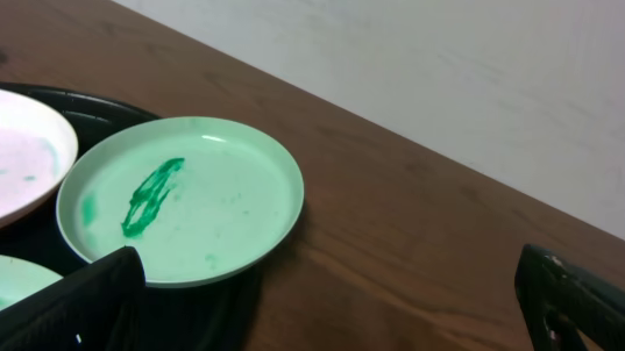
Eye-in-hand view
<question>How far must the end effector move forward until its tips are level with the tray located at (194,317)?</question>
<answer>About 0.108 meters.</answer>
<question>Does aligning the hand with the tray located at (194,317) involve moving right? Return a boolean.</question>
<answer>false</answer>
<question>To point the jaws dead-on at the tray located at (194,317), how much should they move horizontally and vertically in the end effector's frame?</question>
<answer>0.087 meters left / 0.143 meters down.</answer>
